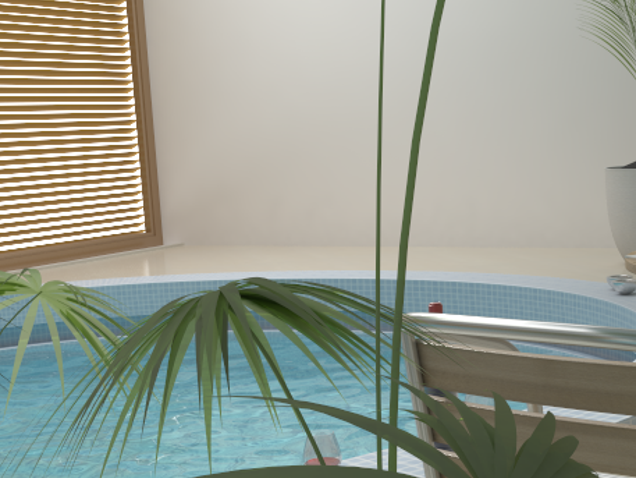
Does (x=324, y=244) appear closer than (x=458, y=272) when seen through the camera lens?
No

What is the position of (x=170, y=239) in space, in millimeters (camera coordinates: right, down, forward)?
(-1302, 8, 11316)

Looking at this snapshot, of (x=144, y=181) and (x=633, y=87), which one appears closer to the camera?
(x=633, y=87)

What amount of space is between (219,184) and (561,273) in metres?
4.05

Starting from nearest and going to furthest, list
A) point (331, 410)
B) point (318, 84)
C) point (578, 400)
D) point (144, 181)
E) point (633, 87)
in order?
point (331, 410), point (578, 400), point (633, 87), point (318, 84), point (144, 181)

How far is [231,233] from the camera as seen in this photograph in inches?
431

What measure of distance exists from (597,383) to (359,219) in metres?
8.65

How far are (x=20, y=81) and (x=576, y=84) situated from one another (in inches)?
174

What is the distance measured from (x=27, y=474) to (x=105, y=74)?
6.79m

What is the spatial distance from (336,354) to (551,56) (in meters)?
8.01

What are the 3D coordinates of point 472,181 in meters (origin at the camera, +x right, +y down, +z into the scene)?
(1.21, -0.45, 9.67)

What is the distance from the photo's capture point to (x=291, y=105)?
34.4ft

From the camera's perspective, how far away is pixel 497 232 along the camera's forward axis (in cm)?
960

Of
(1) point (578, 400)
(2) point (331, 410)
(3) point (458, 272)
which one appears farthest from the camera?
(3) point (458, 272)

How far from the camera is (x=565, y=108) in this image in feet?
30.2

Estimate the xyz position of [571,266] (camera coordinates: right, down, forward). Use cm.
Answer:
(169, 18, 811)

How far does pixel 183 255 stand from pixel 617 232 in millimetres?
3868

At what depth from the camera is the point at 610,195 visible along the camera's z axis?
793 centimetres

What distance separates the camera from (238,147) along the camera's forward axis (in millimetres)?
10819

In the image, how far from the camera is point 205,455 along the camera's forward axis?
490cm

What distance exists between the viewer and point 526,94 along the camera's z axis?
936cm

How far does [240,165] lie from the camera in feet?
35.5

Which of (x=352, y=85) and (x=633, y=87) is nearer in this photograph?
(x=633, y=87)
